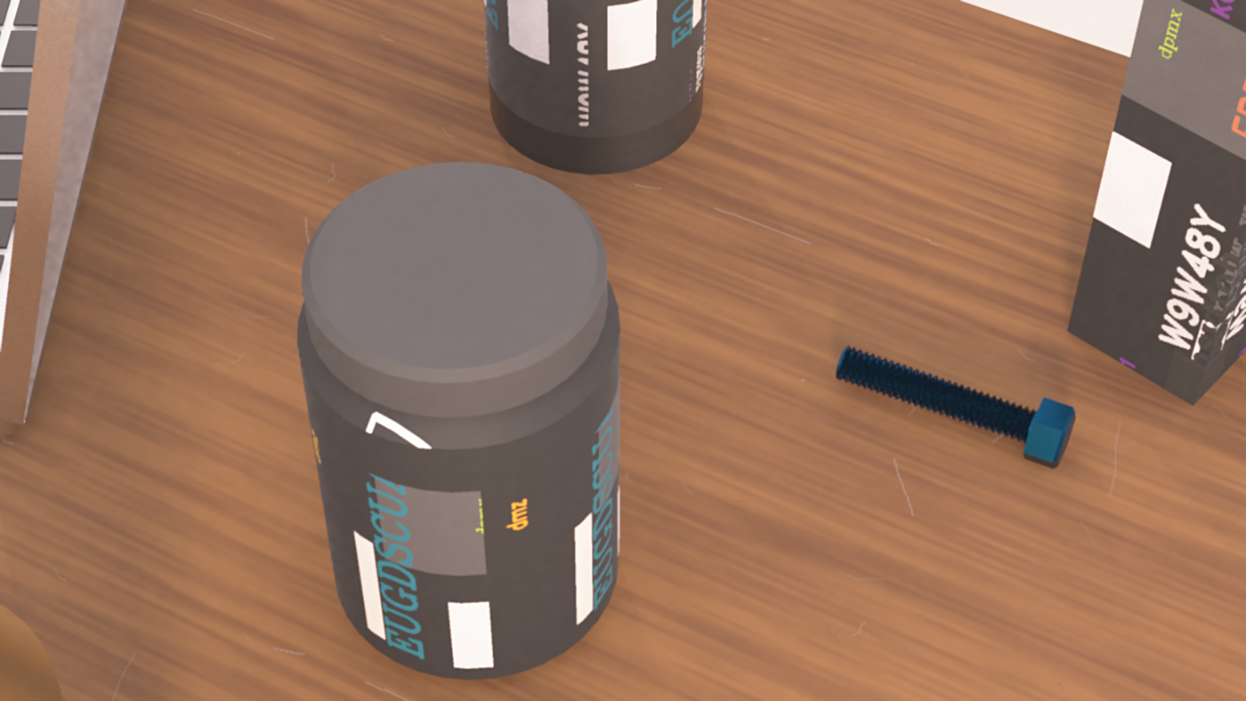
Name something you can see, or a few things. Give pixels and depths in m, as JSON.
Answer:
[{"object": "bolt", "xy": [966, 404], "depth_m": 0.579}]

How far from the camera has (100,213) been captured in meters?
0.640

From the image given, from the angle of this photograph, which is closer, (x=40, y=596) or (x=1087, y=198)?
(x=40, y=596)

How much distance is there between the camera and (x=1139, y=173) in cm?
55.6

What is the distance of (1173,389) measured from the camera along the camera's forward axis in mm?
593

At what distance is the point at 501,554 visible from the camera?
1.612 ft

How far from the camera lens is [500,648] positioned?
20.41 inches

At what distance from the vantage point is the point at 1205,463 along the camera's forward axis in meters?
0.580

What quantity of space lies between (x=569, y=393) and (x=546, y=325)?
0.019 m

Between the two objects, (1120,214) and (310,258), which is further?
(1120,214)

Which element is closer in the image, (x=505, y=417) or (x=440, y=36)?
(x=505, y=417)

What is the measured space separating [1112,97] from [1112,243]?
0.112m

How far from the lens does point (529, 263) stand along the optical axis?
1.541 ft

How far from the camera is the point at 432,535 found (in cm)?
48.5

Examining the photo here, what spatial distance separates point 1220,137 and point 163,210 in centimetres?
29.8

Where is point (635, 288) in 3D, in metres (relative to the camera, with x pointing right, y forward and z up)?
(0.003, 0.620, 0.017)

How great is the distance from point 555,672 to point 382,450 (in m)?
0.095

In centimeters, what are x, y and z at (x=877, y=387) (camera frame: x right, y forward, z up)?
(6.7, 58.6, -1.0)
